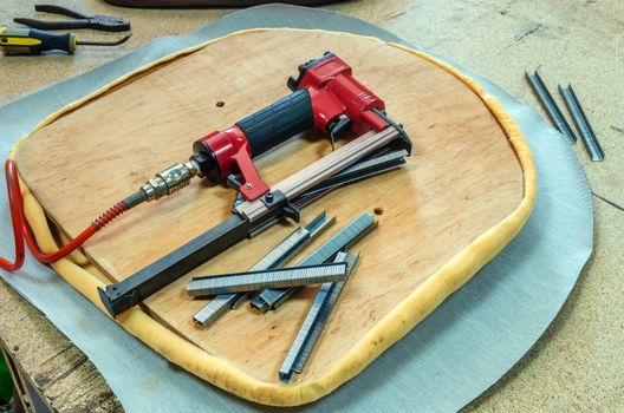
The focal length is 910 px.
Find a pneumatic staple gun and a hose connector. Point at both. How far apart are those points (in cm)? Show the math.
Pneumatic staple gun: at (279, 201), depth ≈ 72.9 cm
Hose connector: at (170, 179), depth ≈ 73.4 cm
Difference in the image plane ≈ 9.0 cm
Depth difference = 73.4 − 72.9 = 0.5 cm
Total distance = √(difference in the image plane² + depth difference²) = √(9.0² + 0.5²) = 9.0 cm
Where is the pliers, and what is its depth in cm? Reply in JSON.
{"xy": [75, 24], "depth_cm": 102.1}
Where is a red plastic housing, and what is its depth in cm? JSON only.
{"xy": [323, 109], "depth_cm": 79.9}
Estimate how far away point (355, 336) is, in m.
0.670
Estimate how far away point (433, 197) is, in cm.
76.5
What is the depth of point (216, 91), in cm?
86.3
